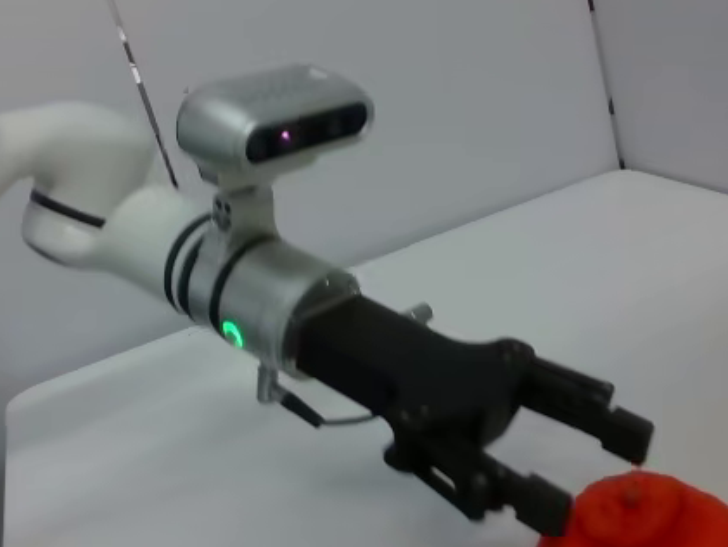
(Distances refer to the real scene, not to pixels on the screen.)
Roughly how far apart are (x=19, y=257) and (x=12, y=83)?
0.462 ft

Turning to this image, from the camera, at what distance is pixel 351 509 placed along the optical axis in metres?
0.565

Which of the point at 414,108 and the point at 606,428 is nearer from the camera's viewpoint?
the point at 606,428

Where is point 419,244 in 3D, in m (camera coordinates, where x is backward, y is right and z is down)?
(-0.943, 0.050, -0.026)

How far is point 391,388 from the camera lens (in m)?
0.442

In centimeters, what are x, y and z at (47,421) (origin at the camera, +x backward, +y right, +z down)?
(-79.4, -24.3, 11.4)

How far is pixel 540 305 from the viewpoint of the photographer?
75.3 centimetres

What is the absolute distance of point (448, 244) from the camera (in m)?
0.922

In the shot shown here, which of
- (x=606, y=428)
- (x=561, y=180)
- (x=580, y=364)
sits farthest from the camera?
(x=561, y=180)

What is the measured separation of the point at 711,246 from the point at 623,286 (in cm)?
7.7

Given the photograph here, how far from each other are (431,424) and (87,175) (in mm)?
234

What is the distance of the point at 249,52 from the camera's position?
864 millimetres

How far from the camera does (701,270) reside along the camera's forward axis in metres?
0.735

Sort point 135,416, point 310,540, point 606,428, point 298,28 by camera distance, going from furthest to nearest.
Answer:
point 298,28 → point 135,416 → point 310,540 → point 606,428

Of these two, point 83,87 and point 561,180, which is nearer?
point 83,87

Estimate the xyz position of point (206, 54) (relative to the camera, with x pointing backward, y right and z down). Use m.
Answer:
(-0.854, -0.129, -0.179)

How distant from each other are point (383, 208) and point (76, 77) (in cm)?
28.8

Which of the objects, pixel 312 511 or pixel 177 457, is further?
pixel 177 457

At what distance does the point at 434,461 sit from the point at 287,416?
0.272m

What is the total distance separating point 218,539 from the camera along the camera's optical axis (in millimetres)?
574

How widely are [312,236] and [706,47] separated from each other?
13.89 inches

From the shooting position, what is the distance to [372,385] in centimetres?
45.1

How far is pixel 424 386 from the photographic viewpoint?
0.435 meters
